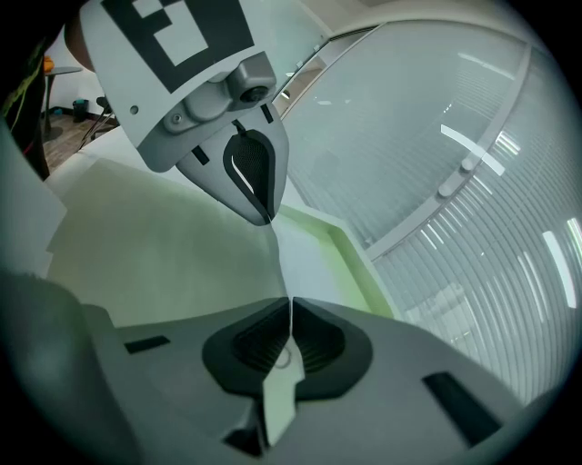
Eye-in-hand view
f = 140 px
What's the range from the camera to the spot at column 336, row 189? Use inches.
17.2
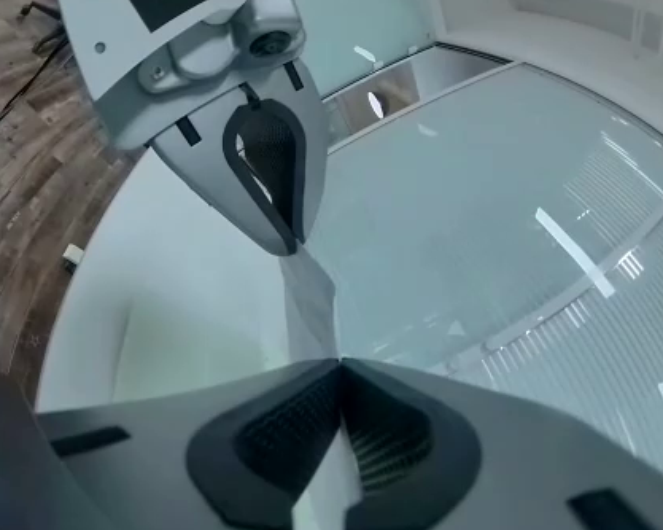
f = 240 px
What's the range from the camera to the spot at column 188, row 140? Use inches.
3.5
